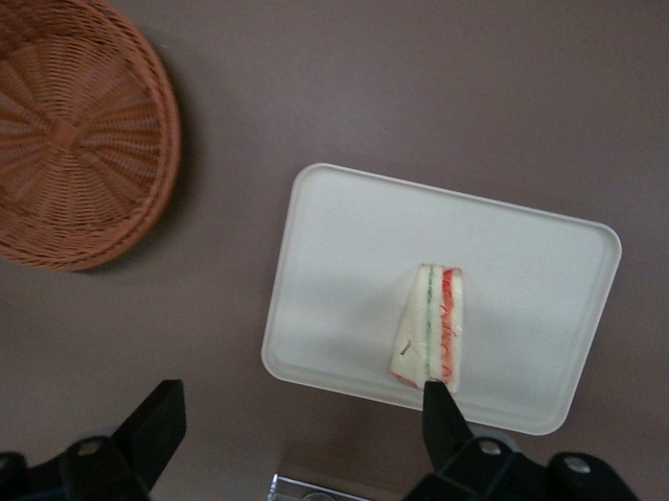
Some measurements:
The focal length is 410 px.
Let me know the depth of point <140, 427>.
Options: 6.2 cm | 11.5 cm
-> 11.5 cm
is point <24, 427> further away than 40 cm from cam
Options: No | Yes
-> Yes
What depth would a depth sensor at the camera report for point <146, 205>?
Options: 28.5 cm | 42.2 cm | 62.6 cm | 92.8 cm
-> 42.2 cm
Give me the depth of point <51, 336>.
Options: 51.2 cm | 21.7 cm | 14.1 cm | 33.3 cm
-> 51.2 cm
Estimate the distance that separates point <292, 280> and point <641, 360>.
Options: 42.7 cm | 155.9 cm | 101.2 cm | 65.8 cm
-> 42.7 cm
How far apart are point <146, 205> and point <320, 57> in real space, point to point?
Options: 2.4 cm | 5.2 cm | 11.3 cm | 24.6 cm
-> 24.6 cm
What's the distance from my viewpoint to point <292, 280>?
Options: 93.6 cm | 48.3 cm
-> 48.3 cm
